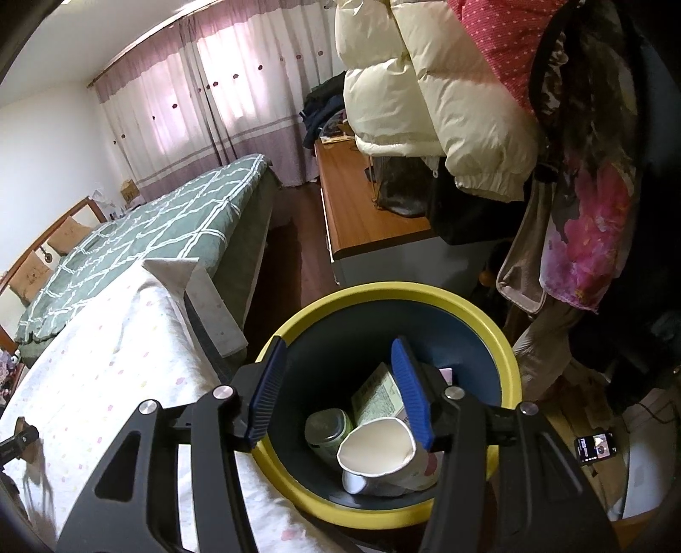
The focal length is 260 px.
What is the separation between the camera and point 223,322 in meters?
0.492

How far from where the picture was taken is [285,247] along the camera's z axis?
6.259 ft

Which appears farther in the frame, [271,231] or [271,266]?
[271,231]

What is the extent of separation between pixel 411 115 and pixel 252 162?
1727 mm

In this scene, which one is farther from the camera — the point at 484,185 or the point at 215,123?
the point at 215,123

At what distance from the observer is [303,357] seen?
0.267 meters

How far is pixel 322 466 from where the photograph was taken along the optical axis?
0.744 ft

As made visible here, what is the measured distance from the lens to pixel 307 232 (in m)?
1.986

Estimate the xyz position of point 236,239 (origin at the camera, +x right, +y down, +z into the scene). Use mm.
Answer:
(-439, -168, 1061)

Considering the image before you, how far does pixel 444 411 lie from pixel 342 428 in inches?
8.62

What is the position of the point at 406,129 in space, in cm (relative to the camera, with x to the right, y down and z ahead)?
(7.5, -16.3, 24.6)

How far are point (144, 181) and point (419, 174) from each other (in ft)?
10.931

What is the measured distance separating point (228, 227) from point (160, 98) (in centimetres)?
259.6

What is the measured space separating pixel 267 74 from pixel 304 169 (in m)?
1.165

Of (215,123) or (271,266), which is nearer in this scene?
(271,266)

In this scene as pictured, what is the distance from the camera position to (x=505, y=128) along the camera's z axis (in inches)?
6.36

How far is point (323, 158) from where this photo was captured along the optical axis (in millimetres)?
1283

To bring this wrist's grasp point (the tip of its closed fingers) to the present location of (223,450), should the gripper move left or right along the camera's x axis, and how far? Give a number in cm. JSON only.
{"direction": "left", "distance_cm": 3.0}

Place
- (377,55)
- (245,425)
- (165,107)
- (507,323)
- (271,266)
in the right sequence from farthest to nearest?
(165,107) > (271,266) > (507,323) > (377,55) > (245,425)

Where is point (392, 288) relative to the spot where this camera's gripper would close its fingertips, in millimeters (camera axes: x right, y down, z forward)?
(56, -26, 140)

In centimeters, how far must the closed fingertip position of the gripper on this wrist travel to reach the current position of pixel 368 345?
17.7

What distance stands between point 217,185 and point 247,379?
5.269 ft

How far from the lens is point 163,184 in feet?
8.185

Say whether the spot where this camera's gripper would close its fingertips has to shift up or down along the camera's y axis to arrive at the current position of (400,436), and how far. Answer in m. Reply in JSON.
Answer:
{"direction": "down", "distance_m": 0.094}

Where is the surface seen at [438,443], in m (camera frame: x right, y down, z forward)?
(0.028, 0.047, 0.059)

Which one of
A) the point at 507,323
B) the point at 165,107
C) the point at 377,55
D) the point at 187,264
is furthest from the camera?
the point at 165,107

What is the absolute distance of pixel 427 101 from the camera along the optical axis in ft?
0.650
